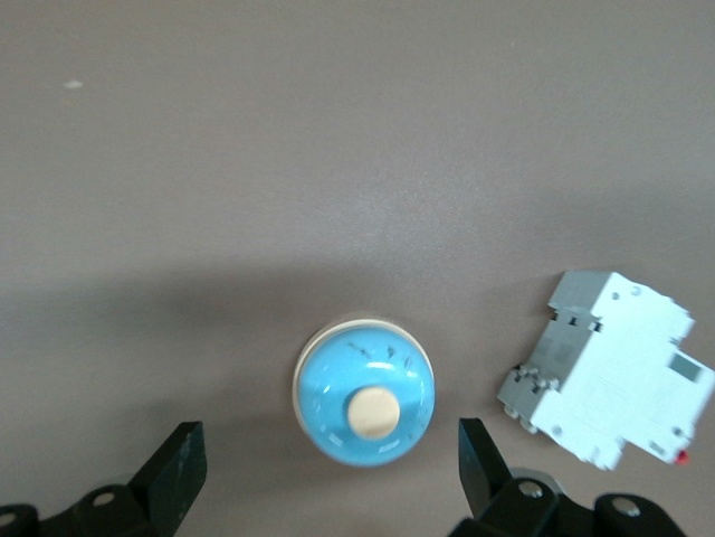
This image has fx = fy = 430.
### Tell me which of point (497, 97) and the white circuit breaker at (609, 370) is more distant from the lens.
point (497, 97)

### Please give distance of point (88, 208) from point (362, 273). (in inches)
5.0 inches

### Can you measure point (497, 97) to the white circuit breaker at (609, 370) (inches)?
5.3 inches

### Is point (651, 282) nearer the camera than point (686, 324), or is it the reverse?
point (686, 324)

